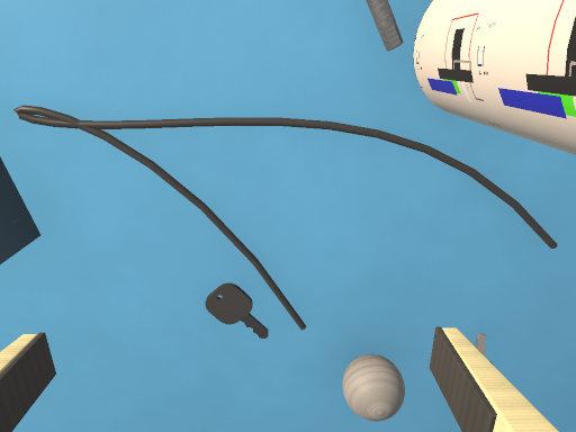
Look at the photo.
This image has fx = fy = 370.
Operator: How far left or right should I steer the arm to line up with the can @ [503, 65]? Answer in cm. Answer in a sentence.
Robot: Centering the tool tip on the can @ [503, 65] calls for a sideways translation of 7.3 cm to the right.
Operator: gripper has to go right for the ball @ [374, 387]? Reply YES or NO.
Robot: YES
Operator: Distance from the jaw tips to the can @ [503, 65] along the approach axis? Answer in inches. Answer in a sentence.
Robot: The approach depth from the fingertips to the can @ [503, 65] is about 1.7 in.
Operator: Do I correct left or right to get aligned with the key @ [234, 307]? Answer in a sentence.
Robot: To bring the tool in line with the key @ [234, 307], nudge it left.
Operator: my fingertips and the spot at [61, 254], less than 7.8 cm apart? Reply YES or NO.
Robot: NO
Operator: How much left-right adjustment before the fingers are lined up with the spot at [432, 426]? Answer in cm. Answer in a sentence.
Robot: With respect to the gripper tips, the lateral displacement of the spot at [432, 426] is 12.4 cm to the right.
